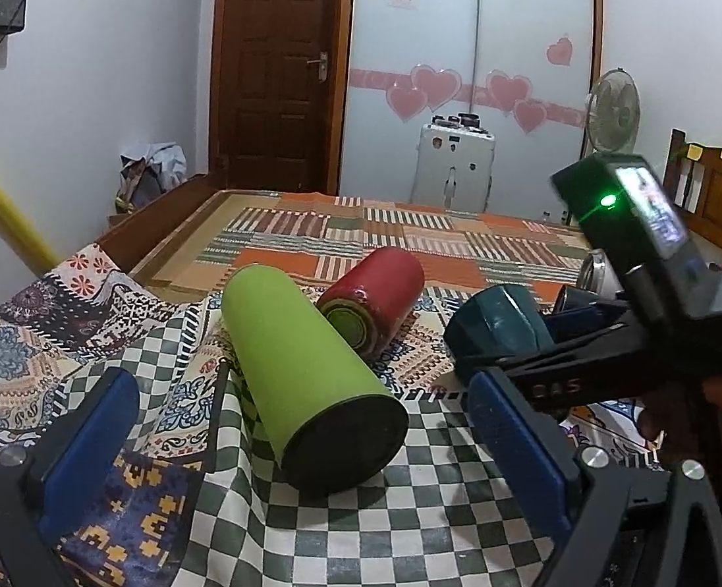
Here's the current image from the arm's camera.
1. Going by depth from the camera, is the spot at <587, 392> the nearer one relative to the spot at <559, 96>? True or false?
True.
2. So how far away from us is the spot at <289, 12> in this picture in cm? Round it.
220 centimeters.
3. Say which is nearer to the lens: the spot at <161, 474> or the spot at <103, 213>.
The spot at <161, 474>.
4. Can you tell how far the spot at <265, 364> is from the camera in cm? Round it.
20 centimeters.
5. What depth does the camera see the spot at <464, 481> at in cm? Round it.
20 centimeters.
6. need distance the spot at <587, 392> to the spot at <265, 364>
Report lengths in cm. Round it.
15 centimeters.
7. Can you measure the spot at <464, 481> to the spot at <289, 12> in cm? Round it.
285 centimeters.
